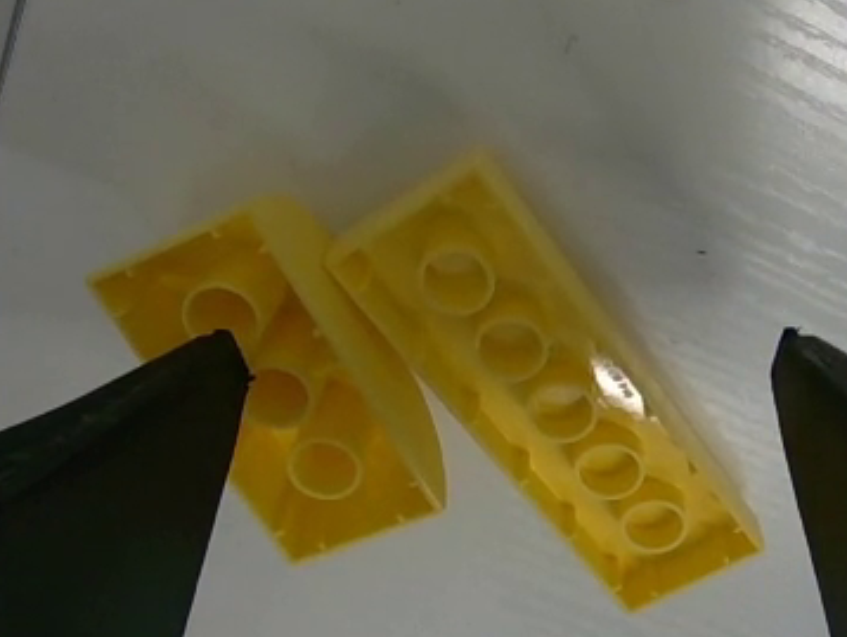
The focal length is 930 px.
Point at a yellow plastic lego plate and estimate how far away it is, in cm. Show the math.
Pixel: (455, 271)
Edge pixels: (483, 443), (621, 339)
Size in the image = √((621 - 483)² + (443 - 339)²) = 173 px
Actual size ≈ 3.1 cm
Depth = focal length · actual size / size in the image = 930 · 3.1 / 173 = 16.7 cm
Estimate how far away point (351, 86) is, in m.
0.151
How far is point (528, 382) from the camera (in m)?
0.163
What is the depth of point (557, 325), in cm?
16.0
